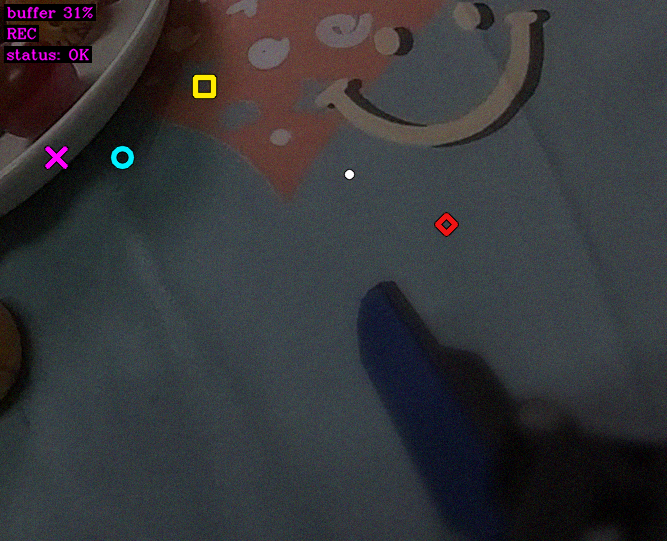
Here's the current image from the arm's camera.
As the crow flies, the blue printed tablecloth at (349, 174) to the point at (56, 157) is 10 centimetres.
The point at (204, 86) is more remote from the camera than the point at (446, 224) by 5 centimetres.
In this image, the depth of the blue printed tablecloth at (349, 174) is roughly 18 centimetres.
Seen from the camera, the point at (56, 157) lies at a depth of 19 centimetres.
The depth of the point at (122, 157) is 21 centimetres.
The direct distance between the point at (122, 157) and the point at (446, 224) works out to 12 centimetres.
